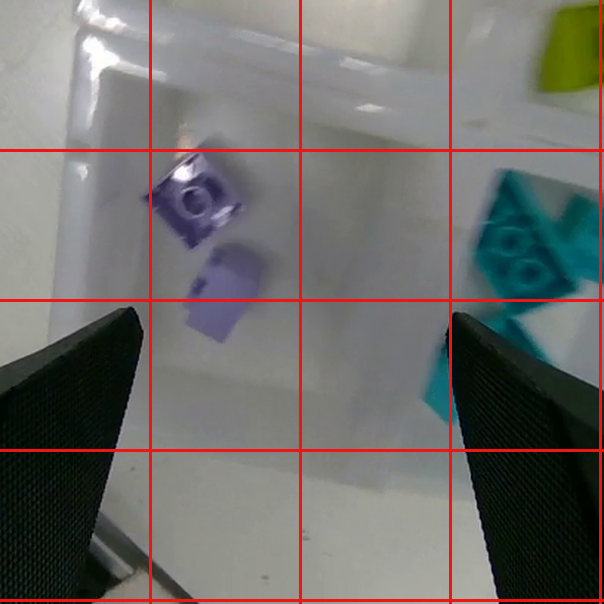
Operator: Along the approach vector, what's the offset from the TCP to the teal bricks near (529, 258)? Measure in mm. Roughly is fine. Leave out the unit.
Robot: 71
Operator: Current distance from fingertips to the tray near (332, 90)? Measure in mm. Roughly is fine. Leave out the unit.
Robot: 72
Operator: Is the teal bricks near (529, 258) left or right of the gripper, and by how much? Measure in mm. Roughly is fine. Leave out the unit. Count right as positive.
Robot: 94
